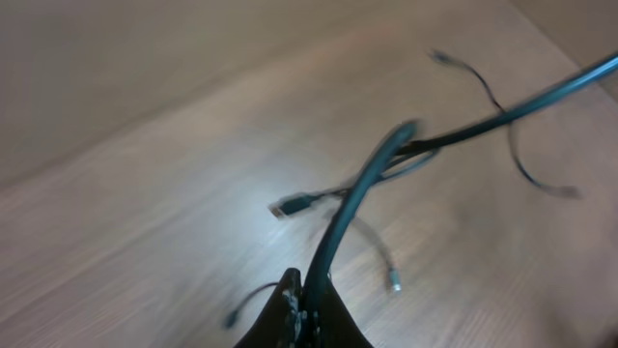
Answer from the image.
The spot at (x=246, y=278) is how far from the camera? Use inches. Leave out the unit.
17.7
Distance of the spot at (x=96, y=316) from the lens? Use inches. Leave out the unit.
15.8
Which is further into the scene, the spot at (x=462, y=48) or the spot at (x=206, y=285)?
spot at (x=462, y=48)
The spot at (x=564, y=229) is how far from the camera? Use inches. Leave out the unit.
22.6
